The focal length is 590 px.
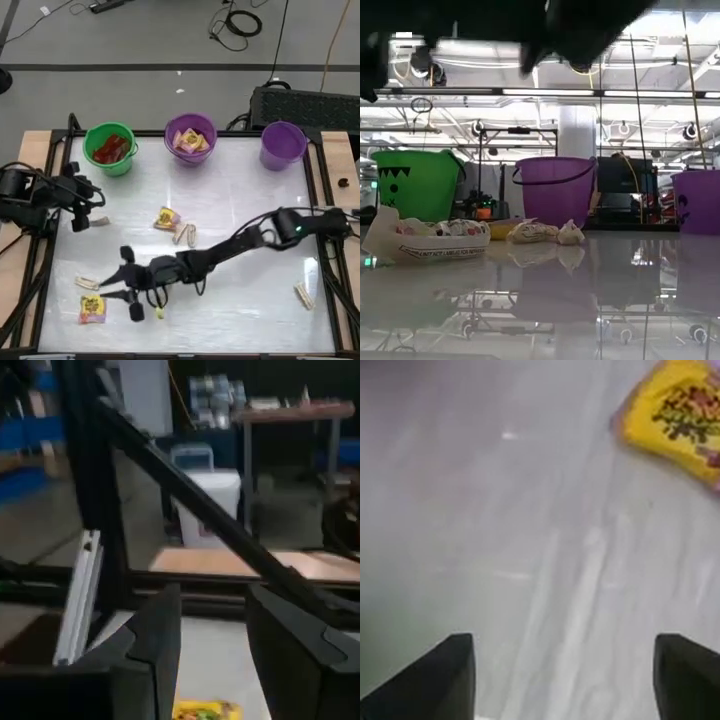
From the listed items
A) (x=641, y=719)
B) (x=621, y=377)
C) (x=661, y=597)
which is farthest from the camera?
(x=621, y=377)

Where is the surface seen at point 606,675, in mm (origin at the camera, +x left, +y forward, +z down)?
(-32, 281, 65)

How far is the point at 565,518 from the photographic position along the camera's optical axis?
0.320 m

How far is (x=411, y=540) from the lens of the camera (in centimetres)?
33.1

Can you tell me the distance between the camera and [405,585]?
320 millimetres

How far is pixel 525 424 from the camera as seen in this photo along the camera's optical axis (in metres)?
0.349

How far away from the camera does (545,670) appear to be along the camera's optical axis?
287 millimetres

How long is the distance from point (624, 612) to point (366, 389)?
8.80 inches

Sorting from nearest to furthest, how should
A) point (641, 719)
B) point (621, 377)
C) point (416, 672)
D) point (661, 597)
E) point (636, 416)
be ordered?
point (416, 672)
point (641, 719)
point (661, 597)
point (636, 416)
point (621, 377)

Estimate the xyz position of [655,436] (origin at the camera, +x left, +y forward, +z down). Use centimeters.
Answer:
(-6.0, 31.4, -5.4)

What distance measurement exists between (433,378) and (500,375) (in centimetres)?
4.4

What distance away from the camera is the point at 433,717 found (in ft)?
0.239

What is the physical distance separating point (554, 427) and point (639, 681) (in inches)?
6.02

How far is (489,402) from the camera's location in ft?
1.183

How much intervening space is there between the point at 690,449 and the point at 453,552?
0.137 metres

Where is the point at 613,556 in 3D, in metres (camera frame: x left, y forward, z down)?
(-0.038, 0.306, 0.009)

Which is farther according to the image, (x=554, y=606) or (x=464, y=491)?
(x=464, y=491)

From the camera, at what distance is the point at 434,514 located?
33.5 centimetres

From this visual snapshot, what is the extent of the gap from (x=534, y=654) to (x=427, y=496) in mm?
114

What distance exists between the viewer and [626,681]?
0.914 feet

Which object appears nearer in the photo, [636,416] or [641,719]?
[641,719]

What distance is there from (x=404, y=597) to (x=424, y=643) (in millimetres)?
29

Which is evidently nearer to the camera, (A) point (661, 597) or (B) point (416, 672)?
(B) point (416, 672)
